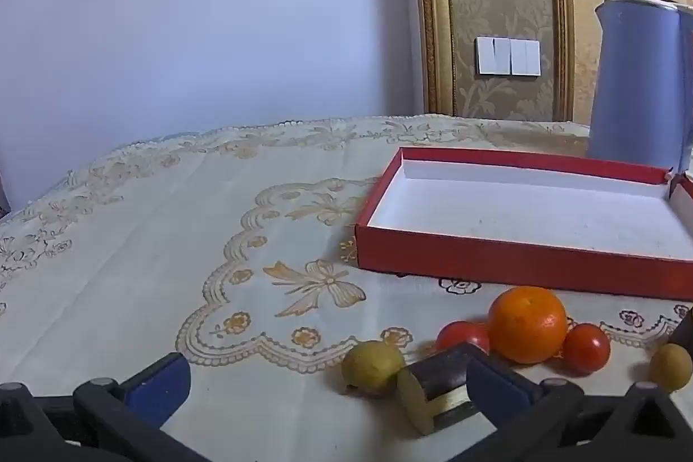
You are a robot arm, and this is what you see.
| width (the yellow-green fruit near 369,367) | 0.025 m |
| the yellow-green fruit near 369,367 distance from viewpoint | 0.187 m |
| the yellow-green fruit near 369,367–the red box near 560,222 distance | 0.244 m |
